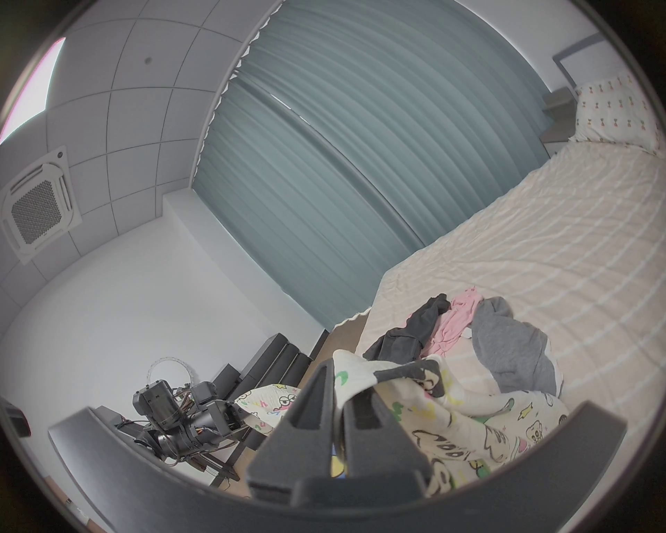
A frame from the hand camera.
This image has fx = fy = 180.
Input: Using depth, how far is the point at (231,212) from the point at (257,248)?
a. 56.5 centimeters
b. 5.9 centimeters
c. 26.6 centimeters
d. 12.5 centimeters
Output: a
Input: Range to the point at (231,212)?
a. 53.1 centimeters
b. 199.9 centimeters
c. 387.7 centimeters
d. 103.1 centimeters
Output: b
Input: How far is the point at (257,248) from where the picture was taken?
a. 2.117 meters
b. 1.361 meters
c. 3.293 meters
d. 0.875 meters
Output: a
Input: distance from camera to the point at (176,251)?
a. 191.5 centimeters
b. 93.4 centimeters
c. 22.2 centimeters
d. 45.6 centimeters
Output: a
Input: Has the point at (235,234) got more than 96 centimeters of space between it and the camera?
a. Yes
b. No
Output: a
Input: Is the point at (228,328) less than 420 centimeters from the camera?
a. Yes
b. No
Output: a
